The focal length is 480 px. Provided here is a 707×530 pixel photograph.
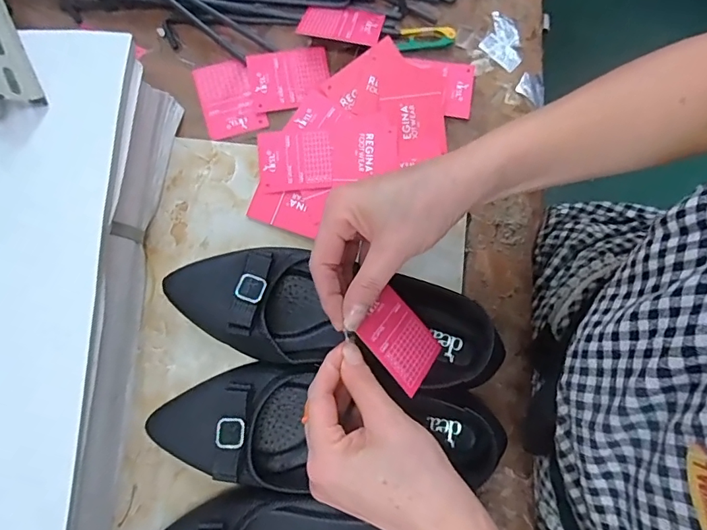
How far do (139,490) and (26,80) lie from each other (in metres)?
0.32

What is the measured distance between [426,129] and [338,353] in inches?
8.84

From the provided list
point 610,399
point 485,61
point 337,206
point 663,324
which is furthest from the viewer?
point 485,61

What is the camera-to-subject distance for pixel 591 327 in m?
0.29

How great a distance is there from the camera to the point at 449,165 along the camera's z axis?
0.986 feet

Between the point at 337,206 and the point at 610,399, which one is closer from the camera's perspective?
the point at 610,399

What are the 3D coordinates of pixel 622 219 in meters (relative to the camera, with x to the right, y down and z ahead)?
(0.262, -0.044, 0.468)

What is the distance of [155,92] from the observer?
414 millimetres

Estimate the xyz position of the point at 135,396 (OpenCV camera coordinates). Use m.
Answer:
(-0.176, 0.106, 0.388)

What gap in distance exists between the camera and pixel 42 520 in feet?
1.73

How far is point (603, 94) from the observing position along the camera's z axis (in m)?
0.32

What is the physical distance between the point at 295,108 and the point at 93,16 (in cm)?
22.4

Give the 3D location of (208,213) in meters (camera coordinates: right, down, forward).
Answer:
(-0.125, -0.044, 0.413)

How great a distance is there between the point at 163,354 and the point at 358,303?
189 mm

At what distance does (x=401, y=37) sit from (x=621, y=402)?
359mm

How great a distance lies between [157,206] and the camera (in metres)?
0.41

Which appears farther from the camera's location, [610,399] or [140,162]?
[140,162]

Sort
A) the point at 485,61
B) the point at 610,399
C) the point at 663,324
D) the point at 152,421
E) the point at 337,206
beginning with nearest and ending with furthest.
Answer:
the point at 663,324 → the point at 610,399 → the point at 337,206 → the point at 152,421 → the point at 485,61

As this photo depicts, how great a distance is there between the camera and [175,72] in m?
0.45

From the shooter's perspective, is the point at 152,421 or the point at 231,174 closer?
the point at 152,421

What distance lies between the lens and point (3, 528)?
50.6 cm

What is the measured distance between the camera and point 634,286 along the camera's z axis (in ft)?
0.89

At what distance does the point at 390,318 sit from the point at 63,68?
30.5 cm
